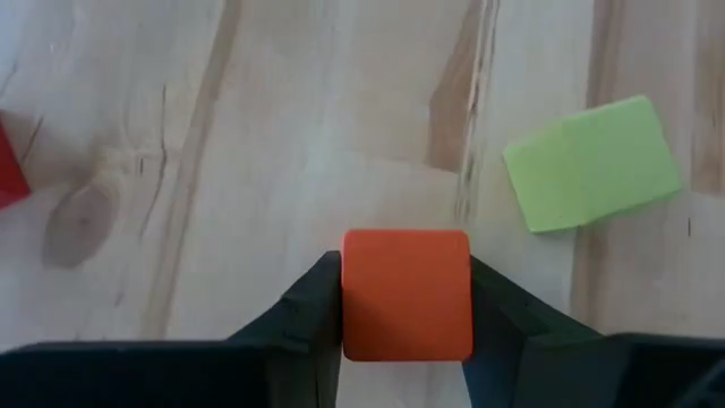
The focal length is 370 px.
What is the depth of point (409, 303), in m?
0.084
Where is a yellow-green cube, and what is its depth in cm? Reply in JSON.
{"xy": [591, 162], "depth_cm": 9.9}
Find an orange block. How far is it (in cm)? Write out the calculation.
Position in the image: (406, 297)
Edge pixels: (407, 229), (407, 360)
Apparent size = 360 - 229 = 131 px
Actual size ≈ 3.0 cm
Depth = focal length × actual size / apparent size = 370 × 3.0 / 131 = 8.5 cm
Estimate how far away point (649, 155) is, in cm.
10.0
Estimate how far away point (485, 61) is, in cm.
13.0
